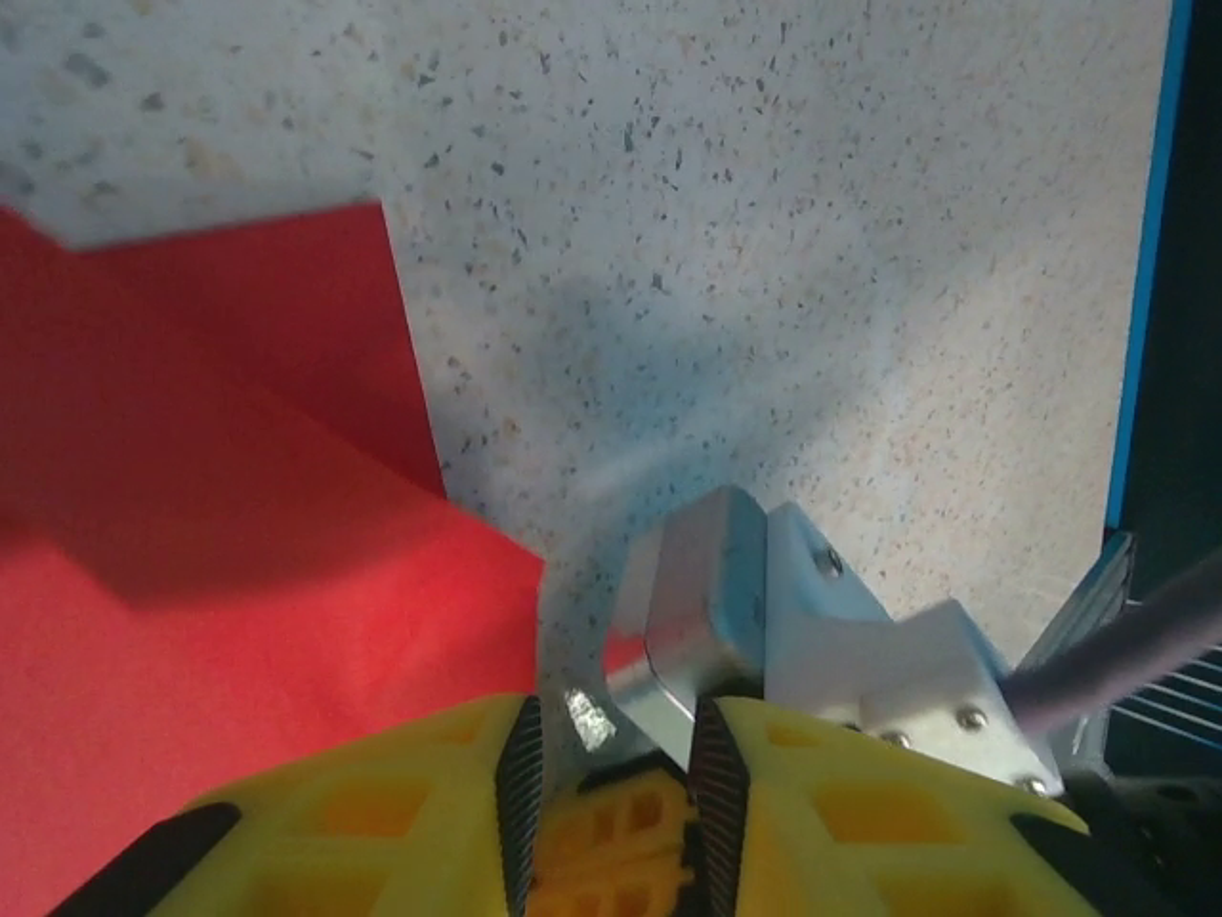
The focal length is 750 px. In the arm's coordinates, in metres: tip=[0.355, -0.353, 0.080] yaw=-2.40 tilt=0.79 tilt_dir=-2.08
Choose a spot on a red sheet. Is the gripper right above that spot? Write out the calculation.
Red sheet: pixel (235, 597)
Where the gripper would land: (380, 578)
Error right in the picture ≈ -0.025 m
Error up in the picture ≈ 0.004 m
Picture right, in the arm's axes = (cos(yaw), sin(yaw)) = (cos(-2.40), sin(-2.40)) = (-0.737, -0.675)
Picture up, in the arm's axes = (-sin(yaw), cos(yaw)) = (0.675, -0.737)
Move = error right × picture right + error up × picture up = -0.025 × (-0.737, -0.675) + 0.004 × (0.675, -0.737) = (0.021, 0.014) m
New position = tip + move = (0.355, -0.353) + (0.021, 0.014) = (0.376, -0.339) m
Distance to move = √(0.021² + 0.014²) = 0.025 m
Lined up (within 0.02 m)? 0.025 ≥ 0.02, so no
